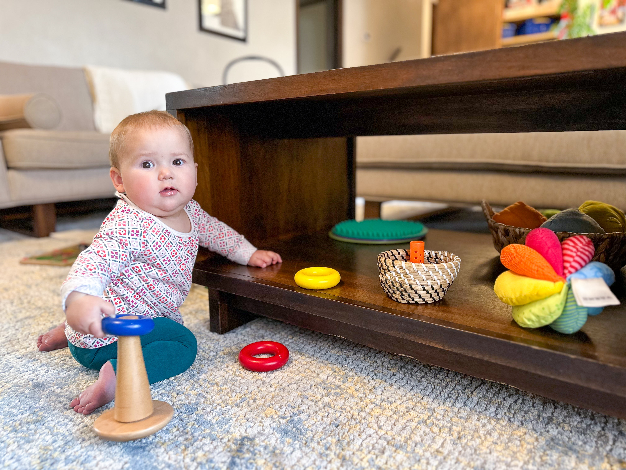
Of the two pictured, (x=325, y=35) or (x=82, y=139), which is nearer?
(x=82, y=139)

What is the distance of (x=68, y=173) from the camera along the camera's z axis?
6.16ft

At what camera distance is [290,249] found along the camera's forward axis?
0.96m

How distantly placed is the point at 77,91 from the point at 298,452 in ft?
7.79

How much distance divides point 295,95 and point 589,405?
0.56 metres

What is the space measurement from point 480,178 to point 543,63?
110 centimetres

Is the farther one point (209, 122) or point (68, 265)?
point (68, 265)

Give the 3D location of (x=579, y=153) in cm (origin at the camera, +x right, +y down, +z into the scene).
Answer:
(81, -25, 131)

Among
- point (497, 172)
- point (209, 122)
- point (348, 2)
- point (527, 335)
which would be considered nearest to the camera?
point (527, 335)

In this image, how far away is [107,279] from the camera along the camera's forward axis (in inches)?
24.5

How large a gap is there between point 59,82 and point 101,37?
581 mm

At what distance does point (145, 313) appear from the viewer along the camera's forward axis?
73 centimetres

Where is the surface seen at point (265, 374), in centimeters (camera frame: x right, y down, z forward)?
(-8, 22, 69)

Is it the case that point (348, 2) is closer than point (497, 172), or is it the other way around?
point (497, 172)

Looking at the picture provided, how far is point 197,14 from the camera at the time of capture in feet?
10.3

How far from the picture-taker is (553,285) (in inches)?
20.5

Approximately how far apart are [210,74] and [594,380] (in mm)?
3355

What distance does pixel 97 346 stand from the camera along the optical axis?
0.69m

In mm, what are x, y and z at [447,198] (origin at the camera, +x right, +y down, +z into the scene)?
(505, -137, 1618)

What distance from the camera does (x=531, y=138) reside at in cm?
137

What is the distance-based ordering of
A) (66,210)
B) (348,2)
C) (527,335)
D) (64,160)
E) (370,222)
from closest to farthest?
1. (527,335)
2. (370,222)
3. (64,160)
4. (66,210)
5. (348,2)

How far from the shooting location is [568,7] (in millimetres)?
3373

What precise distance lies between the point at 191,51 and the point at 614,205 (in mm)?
2847
